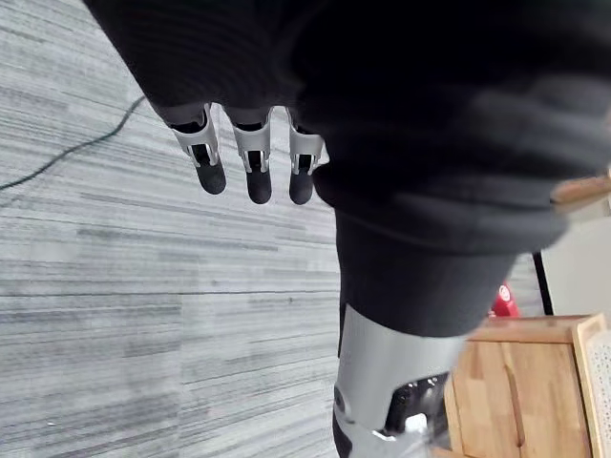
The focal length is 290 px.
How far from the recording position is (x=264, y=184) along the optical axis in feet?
0.587

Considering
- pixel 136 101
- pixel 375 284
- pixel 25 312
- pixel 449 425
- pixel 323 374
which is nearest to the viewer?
pixel 375 284

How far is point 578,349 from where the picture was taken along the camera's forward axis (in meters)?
0.711

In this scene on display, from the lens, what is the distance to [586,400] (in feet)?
2.276

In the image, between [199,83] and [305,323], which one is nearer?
[199,83]

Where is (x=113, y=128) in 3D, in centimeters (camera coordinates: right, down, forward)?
(-41.5, -22.9, 60.2)

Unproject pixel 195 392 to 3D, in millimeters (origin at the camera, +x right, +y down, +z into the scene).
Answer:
(-235, 310, 579)

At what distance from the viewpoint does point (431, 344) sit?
0.071 metres

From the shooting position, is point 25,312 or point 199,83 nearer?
point 199,83

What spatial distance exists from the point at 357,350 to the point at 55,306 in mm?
604

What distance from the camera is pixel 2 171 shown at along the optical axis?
0.492 m

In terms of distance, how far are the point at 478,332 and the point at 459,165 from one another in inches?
40.75

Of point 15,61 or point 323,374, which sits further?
point 323,374

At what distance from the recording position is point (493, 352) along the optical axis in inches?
34.25

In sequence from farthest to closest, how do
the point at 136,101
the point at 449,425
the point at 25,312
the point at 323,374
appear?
1. the point at 449,425
2. the point at 323,374
3. the point at 136,101
4. the point at 25,312

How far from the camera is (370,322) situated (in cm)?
7.5

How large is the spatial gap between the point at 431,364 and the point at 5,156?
731mm

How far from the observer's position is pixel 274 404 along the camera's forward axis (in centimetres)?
67.7

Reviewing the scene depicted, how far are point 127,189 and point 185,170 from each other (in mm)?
129

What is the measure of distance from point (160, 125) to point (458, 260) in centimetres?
74.4

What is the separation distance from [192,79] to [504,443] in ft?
3.832

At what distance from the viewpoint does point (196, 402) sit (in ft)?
1.891

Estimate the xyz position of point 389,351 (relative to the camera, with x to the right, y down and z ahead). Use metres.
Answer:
(0.020, 0.029, 0.074)
